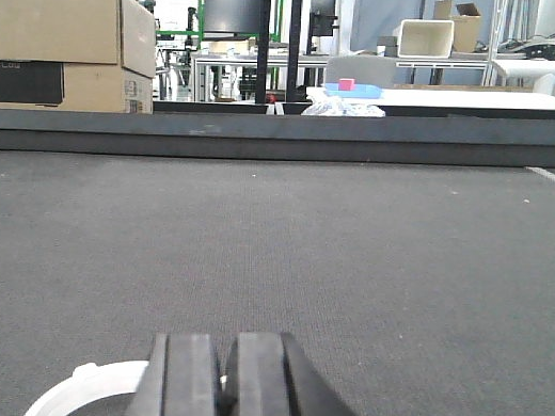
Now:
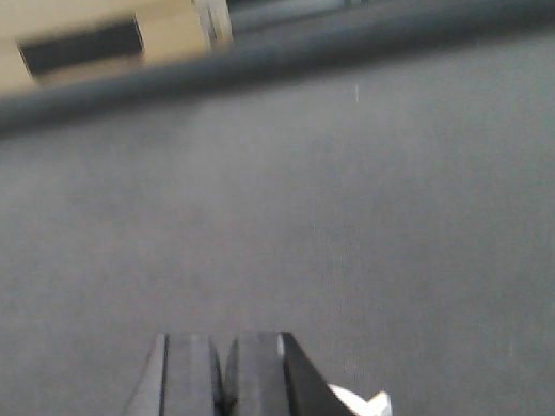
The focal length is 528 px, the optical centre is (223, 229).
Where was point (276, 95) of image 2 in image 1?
[182, 166]
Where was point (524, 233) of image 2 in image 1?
[382, 284]
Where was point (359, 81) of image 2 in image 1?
[258, 170]
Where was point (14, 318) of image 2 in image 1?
out of view
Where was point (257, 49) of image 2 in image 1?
[173, 124]
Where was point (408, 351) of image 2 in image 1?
hidden
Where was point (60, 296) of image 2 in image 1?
out of view
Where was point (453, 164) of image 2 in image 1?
[328, 232]
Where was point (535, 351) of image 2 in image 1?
[379, 367]
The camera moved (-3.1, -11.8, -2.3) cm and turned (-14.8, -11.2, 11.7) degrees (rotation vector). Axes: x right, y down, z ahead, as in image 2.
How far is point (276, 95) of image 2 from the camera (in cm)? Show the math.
Match in image 1: (182, 166)
Lens distortion: small
With the camera's turn undone = (182, 166) rotated by (14.8, 11.2, -11.7) degrees = (259, 20)
Disparity in y = 20 - 95 = -75 px
Pixels from centre = 20 - 229 = -209 px
Depth = (focal length · move down - pixels from centre · move ahead) / disparity = (528 · (-11.8) - (-209) · (-2.3)) / (-75) = (-6230.4 - 480.7) / (-75) = -6711.1 / (-75) = 89.5 cm
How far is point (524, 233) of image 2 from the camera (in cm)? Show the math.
Match in image 1: (382, 284)
Lens distortion: small
With the camera's turn undone = (382, 284) rotated by (14.8, 11.2, -11.7) degrees = (501, 98)
Disparity in y = 98 - 233 = -135 px
Pixels from centre = 98 - 229 = -131 px
Depth = (focal length · move down - pixels from centre · move ahead) / disparity = (528 · (-11.8) - (-131) · (-2.3)) / (-135) = (-6230.4 - 301.3) / (-135) = -6531.7 / (-135) = 48.4 cm
